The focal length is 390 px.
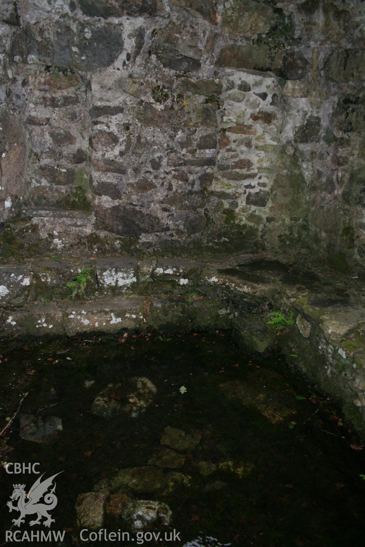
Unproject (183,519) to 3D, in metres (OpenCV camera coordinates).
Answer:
(0.00, 1.45, 2.31)

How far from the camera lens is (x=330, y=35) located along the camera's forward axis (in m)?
4.14

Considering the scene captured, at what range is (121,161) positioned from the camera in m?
4.26

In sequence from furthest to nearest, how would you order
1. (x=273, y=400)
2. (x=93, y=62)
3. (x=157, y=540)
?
1. (x=93, y=62)
2. (x=273, y=400)
3. (x=157, y=540)

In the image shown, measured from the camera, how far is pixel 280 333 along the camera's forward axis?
4023mm

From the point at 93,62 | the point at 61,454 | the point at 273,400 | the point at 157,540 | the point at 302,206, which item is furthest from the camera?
the point at 302,206

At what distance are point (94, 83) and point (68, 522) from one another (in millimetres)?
3794

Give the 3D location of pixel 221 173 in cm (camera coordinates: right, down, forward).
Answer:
(45, -117, 457)

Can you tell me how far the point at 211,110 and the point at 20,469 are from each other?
3797mm

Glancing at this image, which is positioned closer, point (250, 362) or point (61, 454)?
point (61, 454)

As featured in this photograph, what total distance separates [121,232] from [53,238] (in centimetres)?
76

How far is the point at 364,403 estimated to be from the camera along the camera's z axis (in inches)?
115

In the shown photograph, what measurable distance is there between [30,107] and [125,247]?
177 cm

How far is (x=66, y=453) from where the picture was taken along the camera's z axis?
9.09ft

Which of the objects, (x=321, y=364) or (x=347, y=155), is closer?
(x=321, y=364)

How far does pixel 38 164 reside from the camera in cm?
426

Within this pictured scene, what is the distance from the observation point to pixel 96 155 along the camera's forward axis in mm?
4219

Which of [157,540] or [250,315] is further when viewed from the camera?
[250,315]

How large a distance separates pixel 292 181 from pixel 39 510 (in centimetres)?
401

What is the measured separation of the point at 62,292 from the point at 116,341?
804 millimetres

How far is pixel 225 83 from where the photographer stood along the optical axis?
14.1ft

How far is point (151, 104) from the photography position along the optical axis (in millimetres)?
4113

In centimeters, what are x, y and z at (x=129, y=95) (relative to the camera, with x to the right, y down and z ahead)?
(-54, -184, 407)
